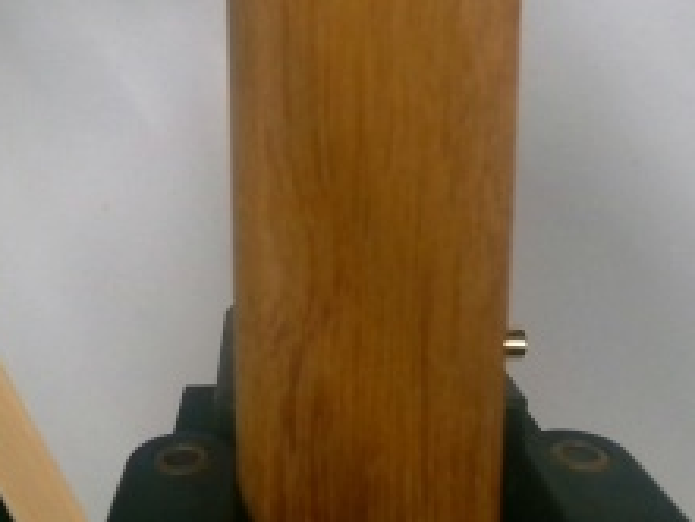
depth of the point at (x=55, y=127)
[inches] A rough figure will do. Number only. 9
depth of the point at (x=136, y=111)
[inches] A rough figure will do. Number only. 9
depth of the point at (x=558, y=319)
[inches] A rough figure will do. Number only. 9
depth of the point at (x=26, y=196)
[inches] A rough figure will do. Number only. 9
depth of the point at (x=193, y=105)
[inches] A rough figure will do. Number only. 9
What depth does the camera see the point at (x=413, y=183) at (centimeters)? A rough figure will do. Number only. 6
